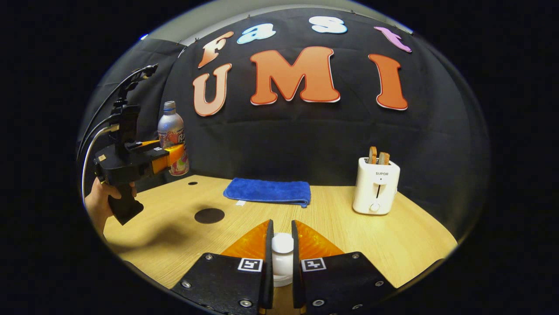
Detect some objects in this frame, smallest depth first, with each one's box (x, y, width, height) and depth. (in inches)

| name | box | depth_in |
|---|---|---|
| white toaster | [352, 157, 48, 58] | 11.8 |
| bread slice | [378, 152, 12, 13] | 13.6 |
| bread slice | [368, 146, 9, 18] | 14.7 |
| orange letter | [250, 46, 90, 59] | 16.6 |
| blue towel | [223, 178, 88, 30] | 19.8 |
| orange letter | [193, 63, 39, 53] | 24.4 |

